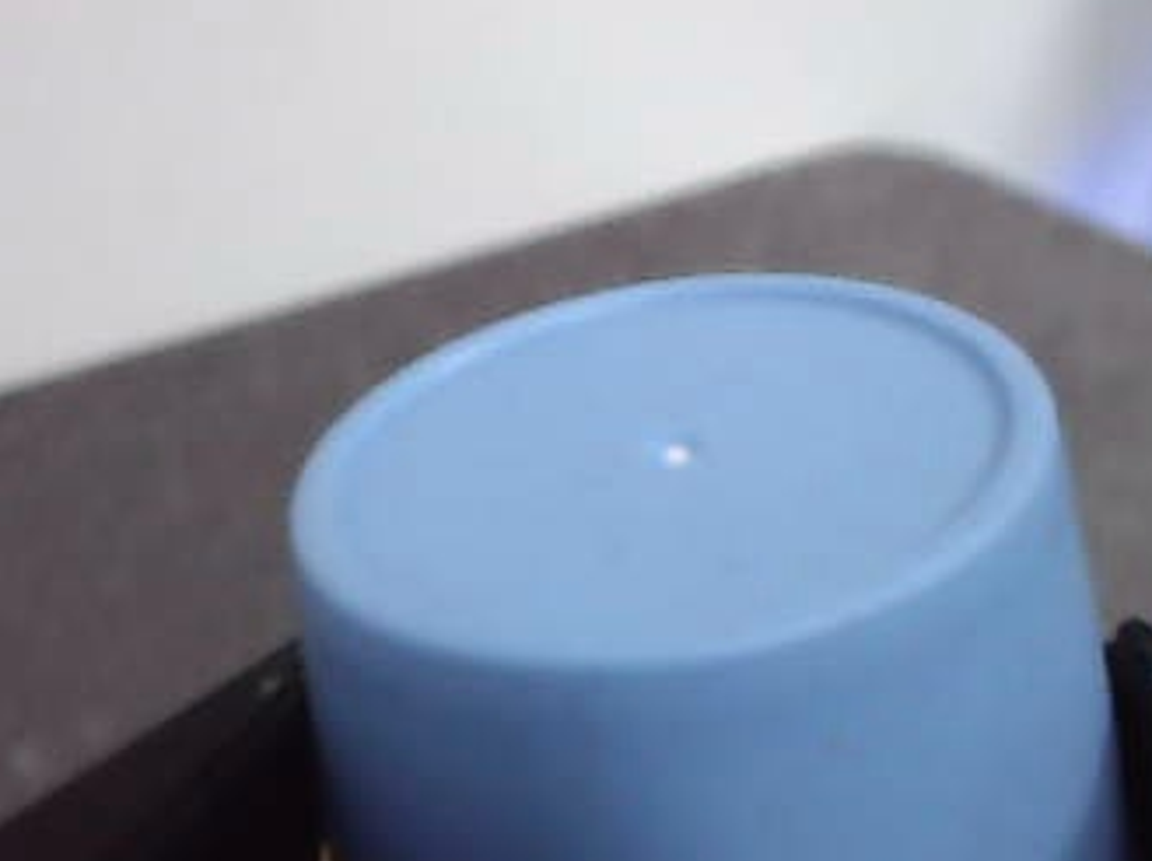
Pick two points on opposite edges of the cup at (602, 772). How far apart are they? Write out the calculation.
True size ≈ 5.5 cm
Edges: (326, 805), (1108, 713)
Size in pixels = √((1108 - 326)² + (805 - 713)²) = 787 px
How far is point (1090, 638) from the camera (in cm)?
11.4
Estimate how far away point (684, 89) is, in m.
0.77
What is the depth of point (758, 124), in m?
0.81
